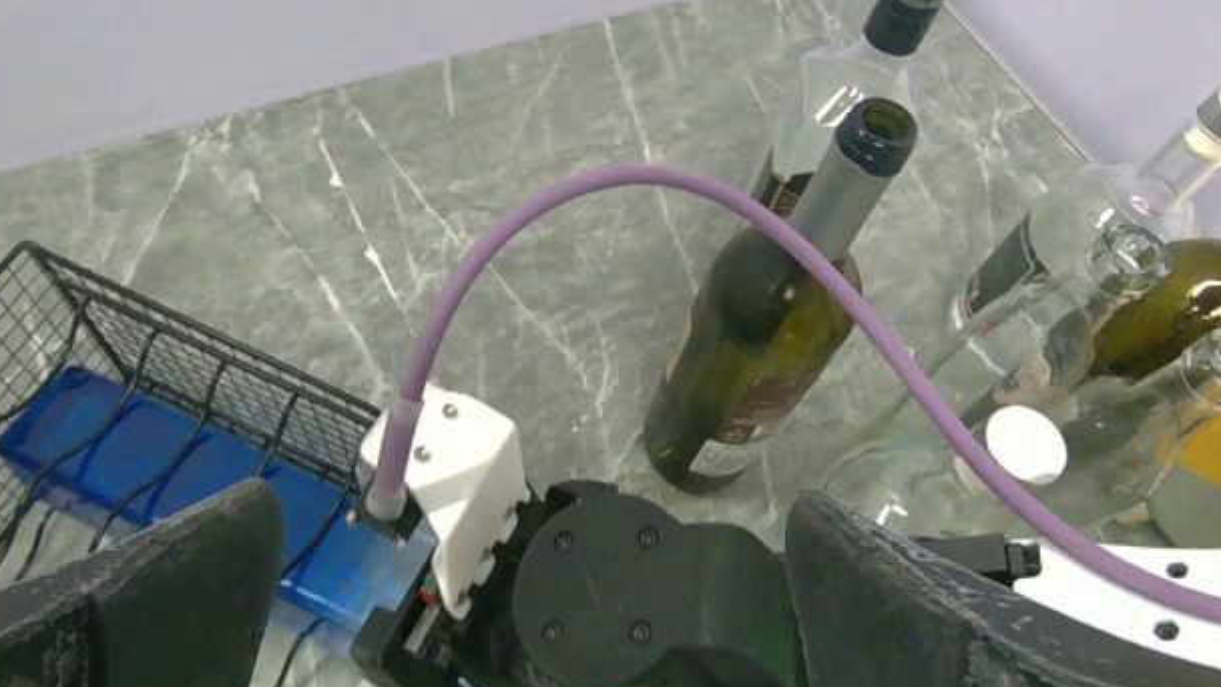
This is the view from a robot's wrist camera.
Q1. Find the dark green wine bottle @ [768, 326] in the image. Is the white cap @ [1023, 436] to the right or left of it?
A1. right

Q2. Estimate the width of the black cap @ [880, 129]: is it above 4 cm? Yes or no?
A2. no

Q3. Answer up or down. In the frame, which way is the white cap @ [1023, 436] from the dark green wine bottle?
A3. down

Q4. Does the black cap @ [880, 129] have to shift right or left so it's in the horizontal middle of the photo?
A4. left

